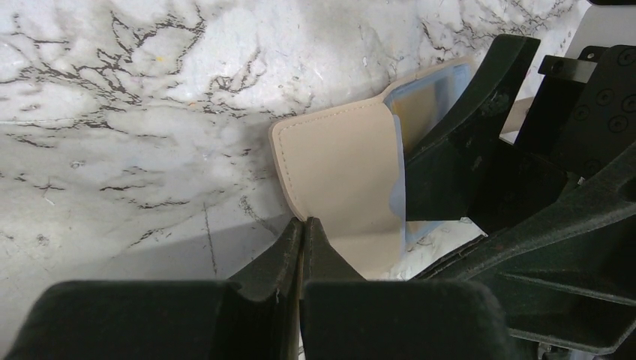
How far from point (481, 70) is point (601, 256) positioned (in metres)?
0.100

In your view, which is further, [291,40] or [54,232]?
[291,40]

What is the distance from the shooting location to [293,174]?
13.9 centimetres

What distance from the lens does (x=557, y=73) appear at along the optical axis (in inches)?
6.01

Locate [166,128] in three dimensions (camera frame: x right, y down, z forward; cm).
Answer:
(-5.8, -2.1, 12.1)

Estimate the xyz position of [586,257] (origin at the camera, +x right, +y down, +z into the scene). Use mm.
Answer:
(96, 27, 116)

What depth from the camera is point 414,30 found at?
7.31 inches

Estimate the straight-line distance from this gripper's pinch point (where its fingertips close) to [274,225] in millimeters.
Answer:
15

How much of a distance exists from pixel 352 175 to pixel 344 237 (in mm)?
32

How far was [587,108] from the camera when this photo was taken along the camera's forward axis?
0.135 meters

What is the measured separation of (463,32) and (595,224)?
0.525 ft

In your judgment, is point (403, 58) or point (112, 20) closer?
point (112, 20)

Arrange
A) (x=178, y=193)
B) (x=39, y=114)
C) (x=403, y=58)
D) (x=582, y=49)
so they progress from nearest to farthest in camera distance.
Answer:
(x=39, y=114), (x=178, y=193), (x=582, y=49), (x=403, y=58)

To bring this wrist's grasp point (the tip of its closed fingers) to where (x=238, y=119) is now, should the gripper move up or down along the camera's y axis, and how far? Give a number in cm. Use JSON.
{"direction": "up", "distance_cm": 4.6}

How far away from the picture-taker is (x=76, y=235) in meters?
0.110

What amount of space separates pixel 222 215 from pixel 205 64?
0.061 meters

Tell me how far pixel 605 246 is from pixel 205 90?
0.158 meters

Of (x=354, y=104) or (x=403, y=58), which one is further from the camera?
(x=403, y=58)

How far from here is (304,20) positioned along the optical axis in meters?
0.146

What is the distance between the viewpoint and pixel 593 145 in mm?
133

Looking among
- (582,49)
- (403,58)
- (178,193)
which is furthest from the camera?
(403,58)

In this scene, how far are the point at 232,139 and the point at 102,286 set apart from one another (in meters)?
0.107

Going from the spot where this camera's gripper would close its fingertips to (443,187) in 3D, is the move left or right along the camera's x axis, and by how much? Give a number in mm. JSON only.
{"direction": "right", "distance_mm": 73}

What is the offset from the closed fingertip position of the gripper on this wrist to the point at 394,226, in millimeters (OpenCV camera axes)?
(47, 4, 26)

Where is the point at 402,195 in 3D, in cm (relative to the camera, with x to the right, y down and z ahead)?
(4.2, 0.6, 17.0)

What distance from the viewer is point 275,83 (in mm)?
143

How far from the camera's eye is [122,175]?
115 mm
